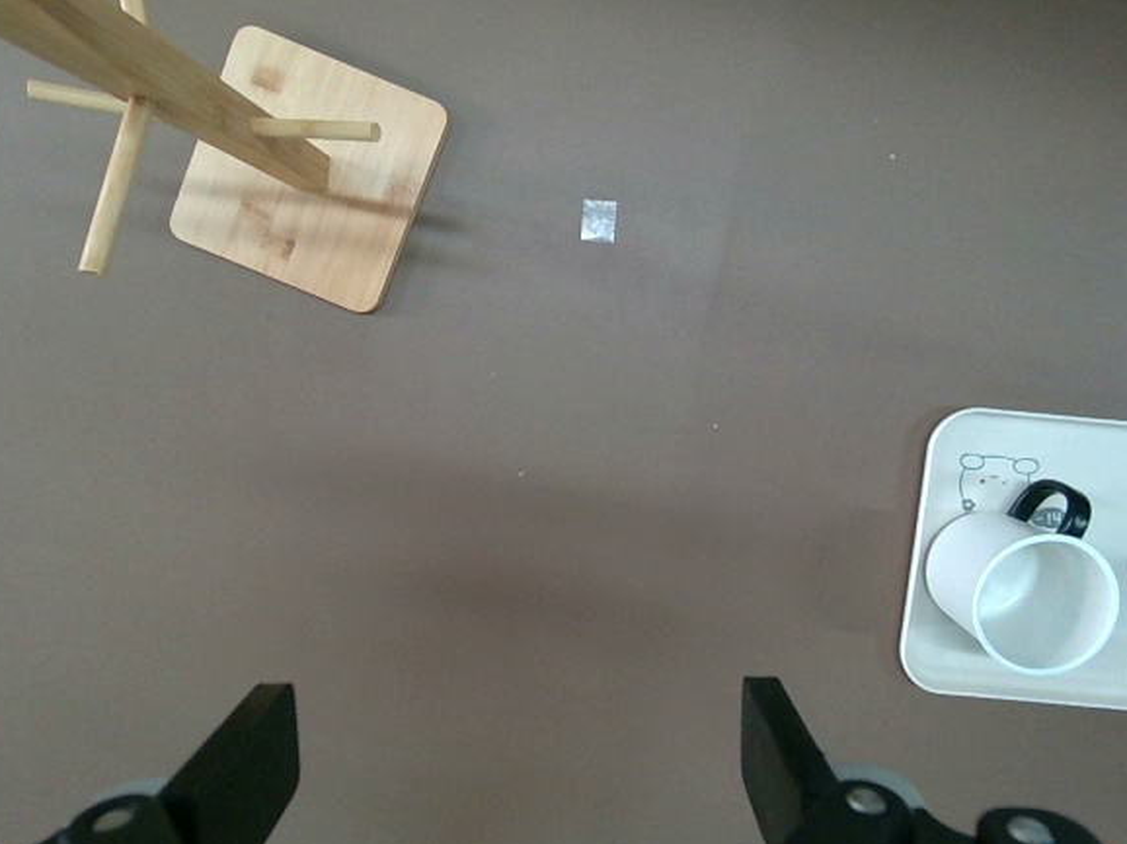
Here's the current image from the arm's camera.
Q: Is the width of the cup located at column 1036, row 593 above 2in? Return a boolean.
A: True
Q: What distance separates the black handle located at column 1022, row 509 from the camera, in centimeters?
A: 55cm
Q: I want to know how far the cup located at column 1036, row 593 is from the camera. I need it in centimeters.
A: 56cm
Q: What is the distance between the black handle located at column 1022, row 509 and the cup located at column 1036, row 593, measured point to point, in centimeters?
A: 7cm
